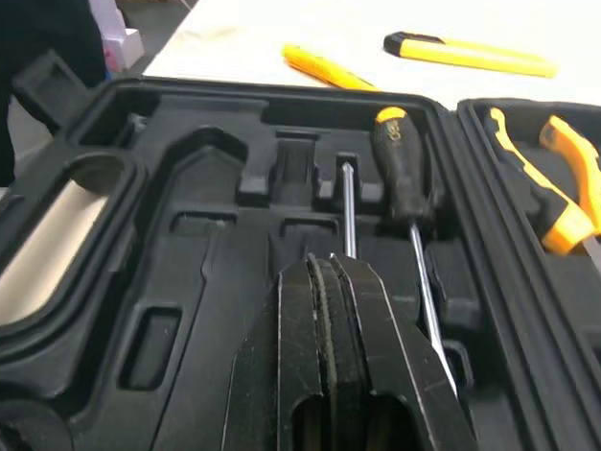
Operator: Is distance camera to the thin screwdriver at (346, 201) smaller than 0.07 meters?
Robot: no
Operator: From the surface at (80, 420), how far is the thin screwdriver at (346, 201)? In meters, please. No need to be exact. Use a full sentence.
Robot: Between the surface at (80, 420) and the thin screwdriver at (346, 201), the distance is 0.12 meters.
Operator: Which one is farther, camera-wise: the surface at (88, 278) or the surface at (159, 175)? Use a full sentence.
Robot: Of the two, the surface at (88, 278) and the surface at (159, 175), the farther is the surface at (159, 175).
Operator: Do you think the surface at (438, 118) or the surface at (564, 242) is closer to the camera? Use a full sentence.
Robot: Looking at the surface at (438, 118) and the surface at (564, 242), the camera sits closer to the surface at (564, 242).
